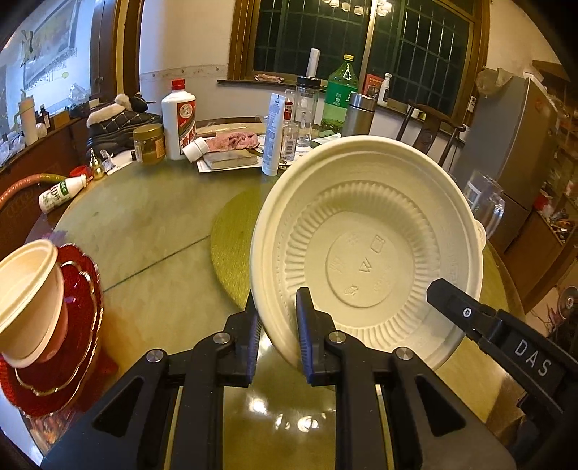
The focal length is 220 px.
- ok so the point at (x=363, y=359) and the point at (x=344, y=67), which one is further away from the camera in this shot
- The point at (x=344, y=67) is further.
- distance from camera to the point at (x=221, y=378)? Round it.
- Looks like 0.06 m.
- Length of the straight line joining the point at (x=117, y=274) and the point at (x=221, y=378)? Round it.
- 0.27 m
